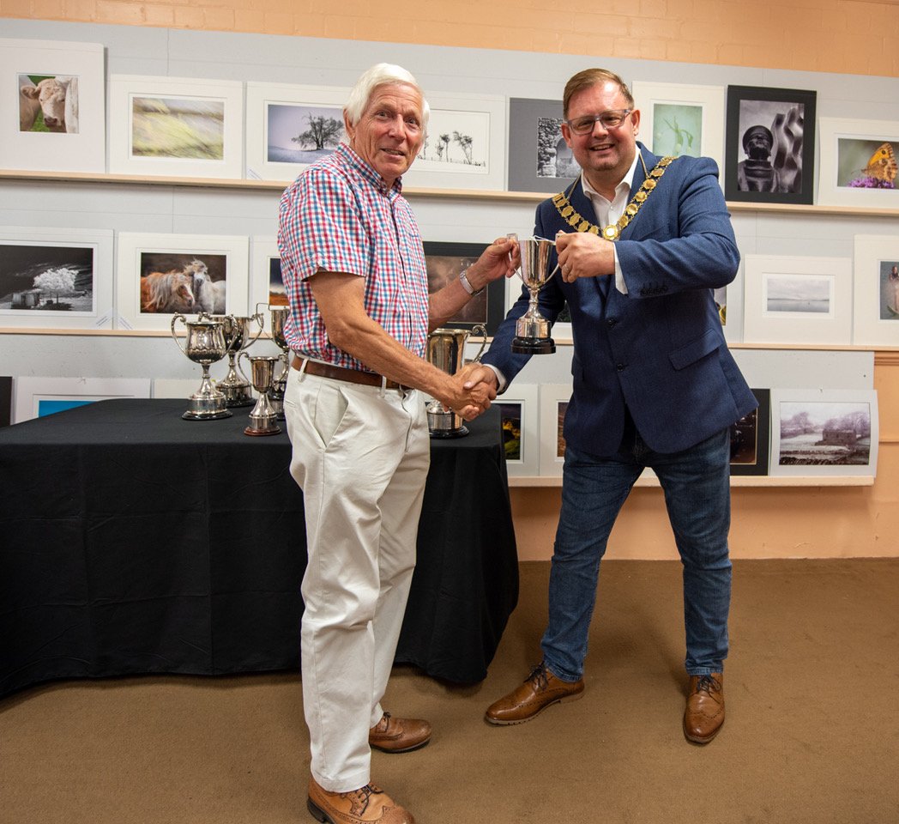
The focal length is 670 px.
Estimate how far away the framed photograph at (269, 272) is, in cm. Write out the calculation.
Edge pixels: (265, 236), (269, 307)
Real span ≈ 36.5 cm
Span in pixels = √((269 - 265)² + (307 - 236)²) = 71 px
Distance = focal length · real span / span in pixels = 670 · 36.5 / 71 = 344.4 cm
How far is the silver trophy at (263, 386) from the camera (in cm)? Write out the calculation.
Edge pixels: (262, 356), (262, 436)
Real span ≈ 29.1 cm
Span in pixels = 436 - 356 = 80 px
Distance = focal length · real span / span in pixels = 670 · 29.1 / 80 = 243.7 cm
